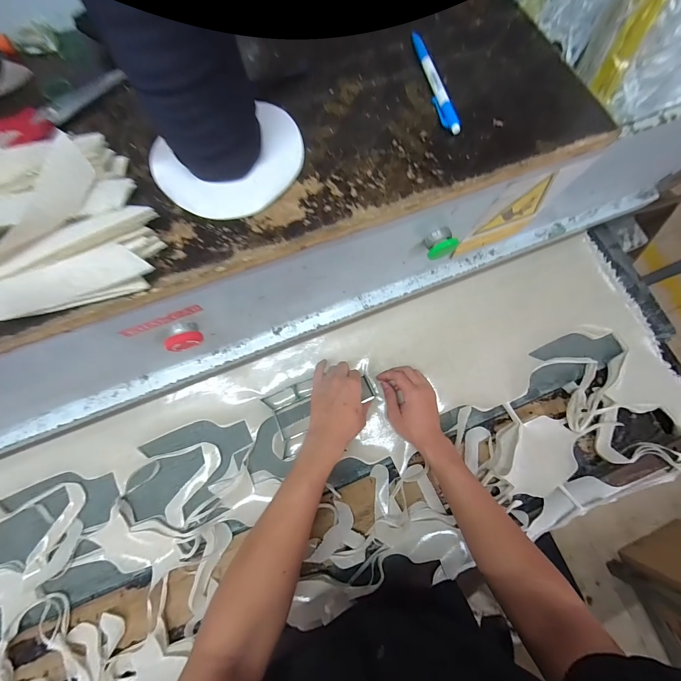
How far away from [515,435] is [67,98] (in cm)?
73.7

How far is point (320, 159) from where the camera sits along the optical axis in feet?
0.932

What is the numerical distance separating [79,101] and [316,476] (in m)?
0.475

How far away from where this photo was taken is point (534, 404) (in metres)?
0.555

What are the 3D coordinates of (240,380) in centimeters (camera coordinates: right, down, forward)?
(-18.0, 7.3, 54.3)

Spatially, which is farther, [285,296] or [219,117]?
[285,296]

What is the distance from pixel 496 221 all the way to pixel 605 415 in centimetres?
42.5

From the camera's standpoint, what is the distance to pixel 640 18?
31.6 cm

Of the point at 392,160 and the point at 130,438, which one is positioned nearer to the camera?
the point at 392,160

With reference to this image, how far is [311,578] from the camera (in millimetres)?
473

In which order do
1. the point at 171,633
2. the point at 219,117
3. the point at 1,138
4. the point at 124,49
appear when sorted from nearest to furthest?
1. the point at 124,49
2. the point at 219,117
3. the point at 1,138
4. the point at 171,633

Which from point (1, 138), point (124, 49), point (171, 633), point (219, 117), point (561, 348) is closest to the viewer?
point (124, 49)

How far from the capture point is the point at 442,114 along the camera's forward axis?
0.967ft

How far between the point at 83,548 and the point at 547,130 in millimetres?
841

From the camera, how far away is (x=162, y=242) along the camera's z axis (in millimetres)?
254

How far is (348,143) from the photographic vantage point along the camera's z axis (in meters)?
0.289

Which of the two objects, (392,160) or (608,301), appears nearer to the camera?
(392,160)

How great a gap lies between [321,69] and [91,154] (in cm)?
23.8

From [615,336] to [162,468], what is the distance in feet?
2.835

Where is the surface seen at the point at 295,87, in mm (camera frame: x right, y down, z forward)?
(-47, -263, 312)

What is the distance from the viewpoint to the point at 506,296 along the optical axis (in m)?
0.583

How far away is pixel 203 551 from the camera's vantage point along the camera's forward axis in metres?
0.488

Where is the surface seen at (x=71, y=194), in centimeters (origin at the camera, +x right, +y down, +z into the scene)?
(-20.7, -11.2, 23.1)
